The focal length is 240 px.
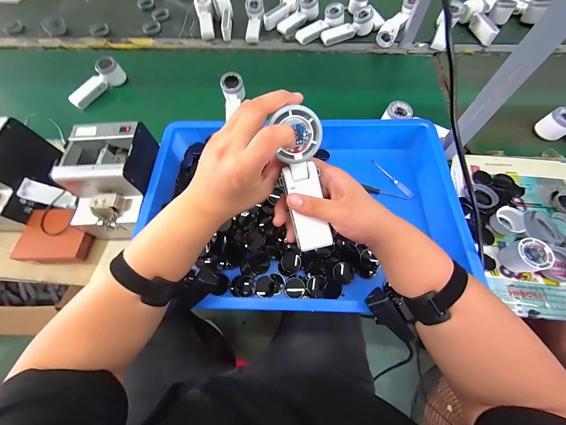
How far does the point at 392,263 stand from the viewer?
0.29m

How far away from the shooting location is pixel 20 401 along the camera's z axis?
0.22 meters

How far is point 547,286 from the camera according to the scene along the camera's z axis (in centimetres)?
43.4

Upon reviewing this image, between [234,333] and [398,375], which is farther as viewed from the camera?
[234,333]

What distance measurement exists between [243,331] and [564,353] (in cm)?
109.3

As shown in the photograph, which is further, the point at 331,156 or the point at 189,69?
the point at 189,69

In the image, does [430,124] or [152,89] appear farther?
[152,89]

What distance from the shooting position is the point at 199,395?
321mm

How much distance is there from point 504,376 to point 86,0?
62.89 inches

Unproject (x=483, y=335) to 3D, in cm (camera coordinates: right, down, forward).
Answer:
(22.2, 13.7, 26.6)

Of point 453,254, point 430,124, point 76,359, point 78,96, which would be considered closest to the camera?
point 76,359

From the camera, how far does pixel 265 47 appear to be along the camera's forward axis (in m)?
0.79

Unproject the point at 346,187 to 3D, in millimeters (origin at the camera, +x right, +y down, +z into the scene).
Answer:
(72, -28, 272)

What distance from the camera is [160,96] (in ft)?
2.56

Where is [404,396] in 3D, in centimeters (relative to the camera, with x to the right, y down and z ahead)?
(46.3, 70.1, 91.1)

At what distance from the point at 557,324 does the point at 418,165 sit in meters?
0.66

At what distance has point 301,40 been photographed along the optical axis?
770mm

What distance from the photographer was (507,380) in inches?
10.32

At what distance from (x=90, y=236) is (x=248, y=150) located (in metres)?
0.45

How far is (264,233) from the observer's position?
463 mm

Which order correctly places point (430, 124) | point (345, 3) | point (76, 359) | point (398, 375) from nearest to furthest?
1. point (76, 359)
2. point (430, 124)
3. point (345, 3)
4. point (398, 375)

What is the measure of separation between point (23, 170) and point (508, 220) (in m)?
0.98

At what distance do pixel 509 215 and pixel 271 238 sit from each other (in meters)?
0.49
